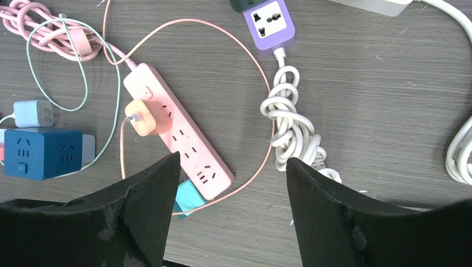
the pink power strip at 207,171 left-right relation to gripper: left
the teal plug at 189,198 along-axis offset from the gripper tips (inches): 2.1
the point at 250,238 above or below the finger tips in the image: below
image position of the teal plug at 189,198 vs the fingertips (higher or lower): lower
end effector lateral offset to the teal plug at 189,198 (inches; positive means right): -2.4
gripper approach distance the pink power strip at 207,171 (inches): 3.1
